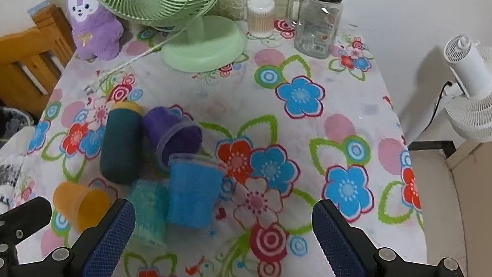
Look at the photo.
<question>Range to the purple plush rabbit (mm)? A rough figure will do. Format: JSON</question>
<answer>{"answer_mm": 457}</answer>
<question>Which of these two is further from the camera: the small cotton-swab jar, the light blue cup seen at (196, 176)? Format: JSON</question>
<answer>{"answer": "small cotton-swab jar"}</answer>
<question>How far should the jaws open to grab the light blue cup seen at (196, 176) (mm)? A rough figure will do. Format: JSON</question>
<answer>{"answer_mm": 60}</answer>
